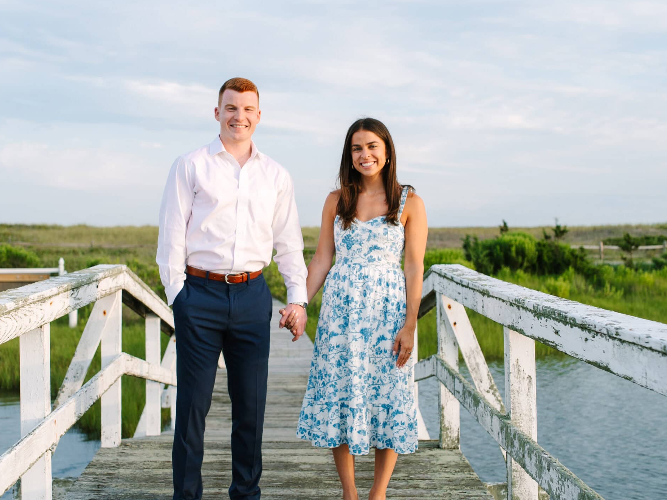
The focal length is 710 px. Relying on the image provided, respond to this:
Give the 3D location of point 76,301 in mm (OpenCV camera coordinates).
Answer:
(-1032, 208, 2784)

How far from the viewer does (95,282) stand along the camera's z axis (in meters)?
3.03

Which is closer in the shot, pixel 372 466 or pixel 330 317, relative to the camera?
pixel 330 317

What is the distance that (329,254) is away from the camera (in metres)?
3.01

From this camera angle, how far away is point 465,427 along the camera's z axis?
6.93m

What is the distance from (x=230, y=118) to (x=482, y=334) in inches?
371

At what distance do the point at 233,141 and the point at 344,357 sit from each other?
3.13 feet

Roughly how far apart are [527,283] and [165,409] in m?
9.52

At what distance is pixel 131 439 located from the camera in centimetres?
403

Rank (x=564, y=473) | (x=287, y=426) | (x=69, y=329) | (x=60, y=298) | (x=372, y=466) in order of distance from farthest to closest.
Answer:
1. (x=69, y=329)
2. (x=287, y=426)
3. (x=372, y=466)
4. (x=60, y=298)
5. (x=564, y=473)

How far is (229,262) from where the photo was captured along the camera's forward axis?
269 centimetres

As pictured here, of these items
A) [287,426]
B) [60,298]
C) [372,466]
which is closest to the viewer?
[60,298]

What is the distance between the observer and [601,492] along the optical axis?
5034 mm

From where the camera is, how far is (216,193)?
8.86ft

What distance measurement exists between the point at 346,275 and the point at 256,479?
2.96 feet

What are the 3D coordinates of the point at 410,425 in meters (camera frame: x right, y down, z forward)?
(0.30, 0.68, 2.76)

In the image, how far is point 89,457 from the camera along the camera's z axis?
6.26 metres

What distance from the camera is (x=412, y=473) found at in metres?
3.51

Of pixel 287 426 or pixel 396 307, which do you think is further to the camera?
pixel 287 426

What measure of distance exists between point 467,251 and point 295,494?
1673 centimetres

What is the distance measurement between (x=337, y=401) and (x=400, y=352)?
1.03ft

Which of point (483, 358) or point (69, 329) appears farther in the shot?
point (69, 329)

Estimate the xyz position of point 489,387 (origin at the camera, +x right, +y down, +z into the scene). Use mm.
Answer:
(679, 602, 3137)
